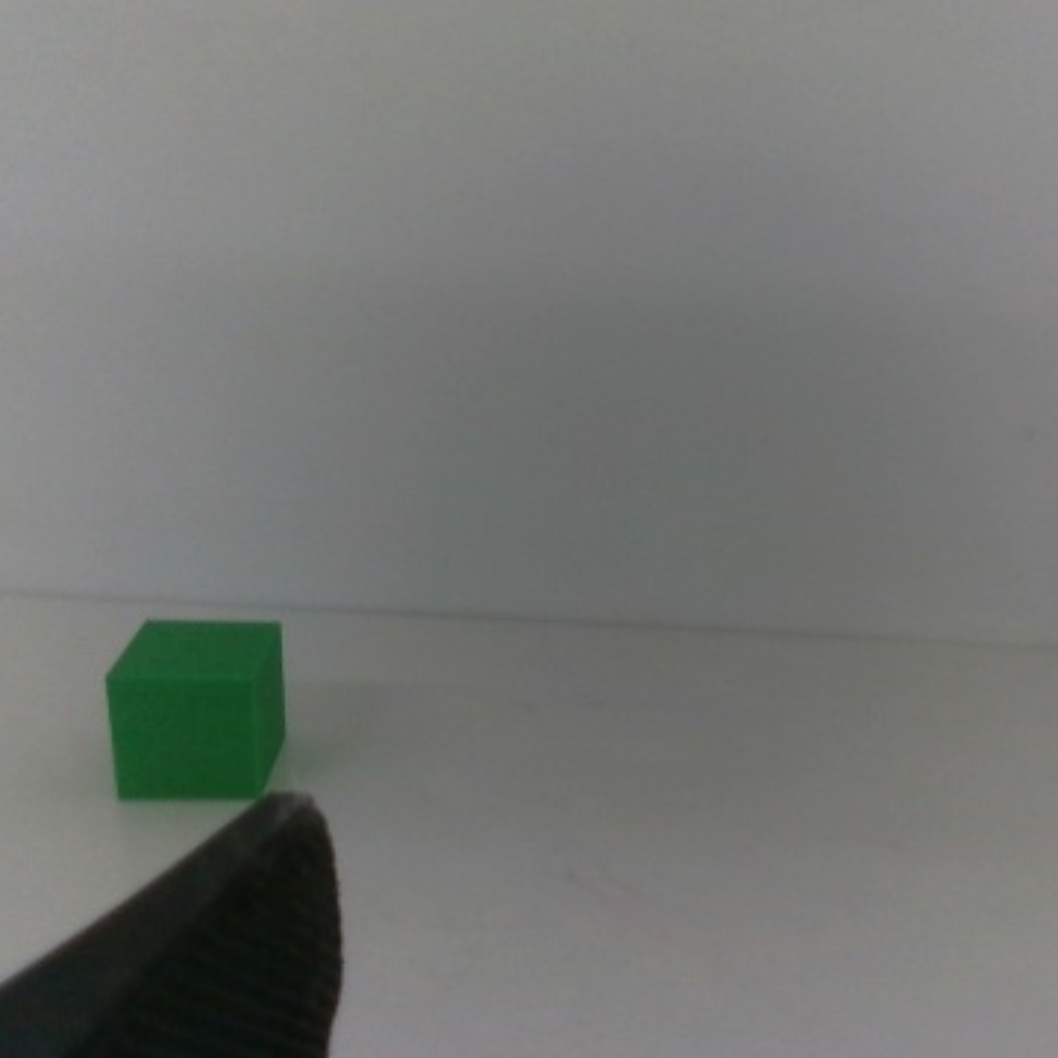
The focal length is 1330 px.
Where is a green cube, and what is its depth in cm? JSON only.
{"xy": [195, 677], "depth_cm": 48.2}
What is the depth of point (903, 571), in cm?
66.1
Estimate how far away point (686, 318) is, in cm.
61.7
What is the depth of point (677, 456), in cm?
64.0
